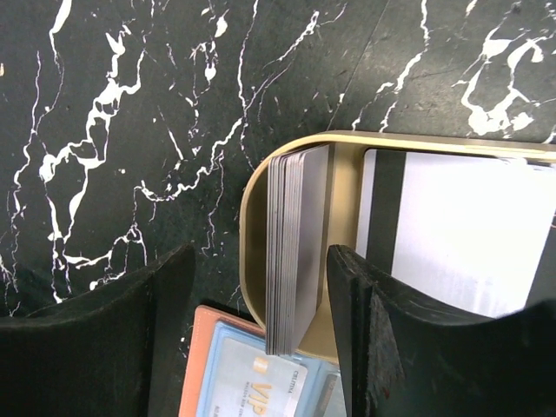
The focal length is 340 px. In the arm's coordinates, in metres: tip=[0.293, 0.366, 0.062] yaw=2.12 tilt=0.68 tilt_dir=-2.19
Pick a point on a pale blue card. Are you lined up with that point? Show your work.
Pale blue card: pixel (252, 382)
Spot straight below the gripper: (267, 242)
Offset right in the picture ≈ -0.017 m
Offset up in the picture ≈ -0.103 m
Picture right, in the arm's axes = (cos(yaw), sin(yaw)) = (cos(2.12), sin(2.12)) = (-0.522, 0.853)
Picture up, in the arm's axes = (-sin(yaw), cos(yaw)) = (-0.853, -0.522)
Move = offset right × picture right + offset up × picture up = -0.017 × (-0.522, 0.853) + (-0.103) × (-0.853, -0.522) = (0.097, 0.039) m
Target = tip + move = (0.293, 0.366) + (0.097, 0.039) = (0.390, 0.405) m
Distance to move = √(0.097² + 0.039²) = 0.105 m
Lined up (within 0.02 m)? 0.105 ≥ 0.02, so no
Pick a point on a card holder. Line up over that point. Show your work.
Card holder: pixel (195, 365)
Spot straight below the gripper: (267, 242)
Offset right in the picture ≈ -0.060 m
Offset up in the picture ≈ -0.105 m
Picture right, in the arm's axes = (cos(yaw), sin(yaw)) = (cos(2.12), sin(2.12)) = (-0.522, 0.853)
Picture up, in the arm's axes = (-sin(yaw), cos(yaw)) = (-0.853, -0.522)
Move = offset right × picture right + offset up × picture up = -0.060 × (-0.522, 0.853) + (-0.105) × (-0.853, -0.522) = (0.121, 0.004) m
Target = tip + move = (0.293, 0.366) + (0.121, 0.004) = (0.414, 0.370) m
Distance to move = √(0.121² + 0.004²) = 0.121 m
Lined up to begin with (within 0.02 m)? 0.121 ≥ 0.02, so no
